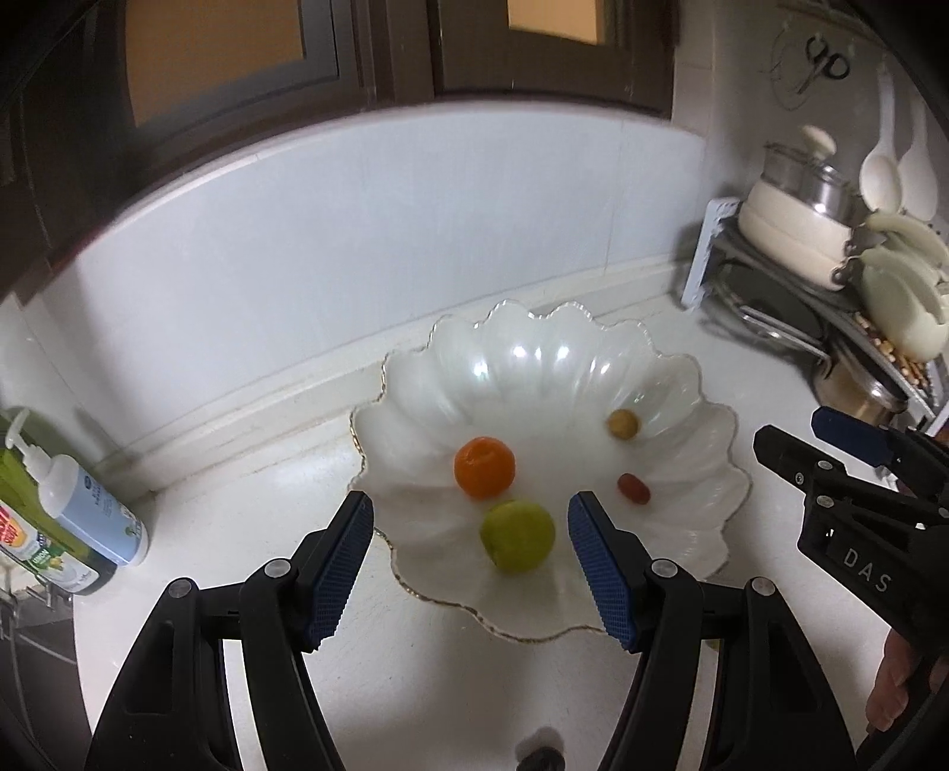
Side to side, the width of the orange fruit near (486, 461) is about 4.5cm.
The actual distance between the large green round fruit near (519, 531) and the white scalloped bowl near (528, 381) is close to 16.2cm.
The orange fruit near (486, 461) has a depth from the camera of 25.1cm.
In the depth comparison of the white scalloped bowl and the large green round fruit near (519, 531), the closer one is the large green round fruit.
